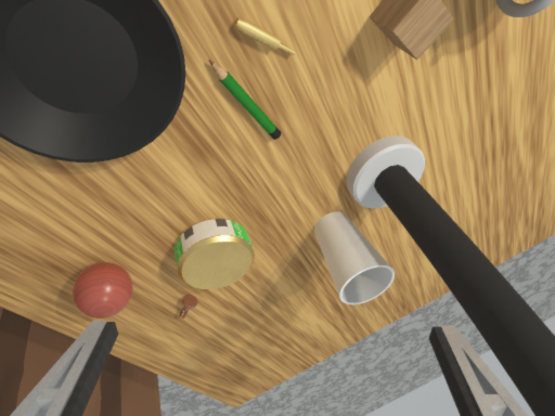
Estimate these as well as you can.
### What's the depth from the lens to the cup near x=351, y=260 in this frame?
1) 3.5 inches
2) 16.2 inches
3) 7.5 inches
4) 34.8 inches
2

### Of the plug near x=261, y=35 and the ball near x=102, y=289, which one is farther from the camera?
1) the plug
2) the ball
2

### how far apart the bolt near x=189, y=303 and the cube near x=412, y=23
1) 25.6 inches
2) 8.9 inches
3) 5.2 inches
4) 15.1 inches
4

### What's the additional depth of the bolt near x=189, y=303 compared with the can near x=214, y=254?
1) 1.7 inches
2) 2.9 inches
2

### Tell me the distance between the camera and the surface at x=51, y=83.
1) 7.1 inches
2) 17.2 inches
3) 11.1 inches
3

